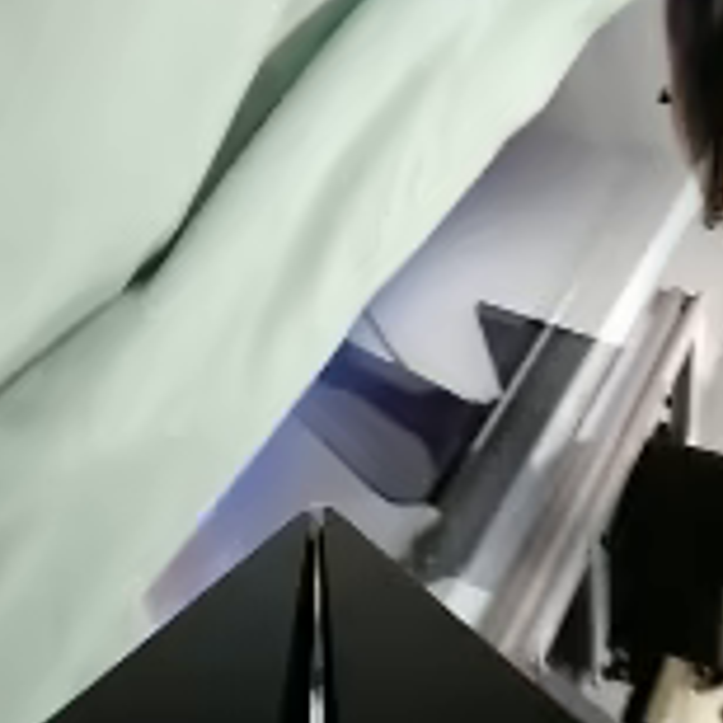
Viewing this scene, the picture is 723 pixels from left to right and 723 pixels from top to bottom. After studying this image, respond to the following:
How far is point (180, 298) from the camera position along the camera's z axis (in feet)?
0.785

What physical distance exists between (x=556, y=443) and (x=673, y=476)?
0.113 metres

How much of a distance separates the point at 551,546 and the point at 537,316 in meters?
0.151

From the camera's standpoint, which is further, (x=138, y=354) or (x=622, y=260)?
(x=622, y=260)

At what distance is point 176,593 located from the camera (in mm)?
338

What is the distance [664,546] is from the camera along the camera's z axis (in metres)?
0.681

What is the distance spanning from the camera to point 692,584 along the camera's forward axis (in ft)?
2.227

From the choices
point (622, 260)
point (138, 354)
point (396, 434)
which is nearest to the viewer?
point (138, 354)

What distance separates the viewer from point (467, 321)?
0.490 m

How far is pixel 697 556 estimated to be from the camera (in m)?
0.671

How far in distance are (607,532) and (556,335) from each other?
0.467ft

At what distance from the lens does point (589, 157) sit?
579 mm

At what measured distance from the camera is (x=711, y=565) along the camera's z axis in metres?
0.667

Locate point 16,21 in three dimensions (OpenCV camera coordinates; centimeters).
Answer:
(-6.1, -6.0, 19.7)

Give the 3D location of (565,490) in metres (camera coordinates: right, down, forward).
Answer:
(0.121, 0.076, 0.672)

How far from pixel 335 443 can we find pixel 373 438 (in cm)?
3.0

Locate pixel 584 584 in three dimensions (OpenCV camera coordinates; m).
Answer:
(0.132, 0.133, 0.675)

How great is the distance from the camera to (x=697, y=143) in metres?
0.765

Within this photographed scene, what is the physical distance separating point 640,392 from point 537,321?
19.4 centimetres

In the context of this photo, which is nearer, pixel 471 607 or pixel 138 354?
pixel 138 354

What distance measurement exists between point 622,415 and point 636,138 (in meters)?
0.181

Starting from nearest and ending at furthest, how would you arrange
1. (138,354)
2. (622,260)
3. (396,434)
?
(138,354) → (396,434) → (622,260)
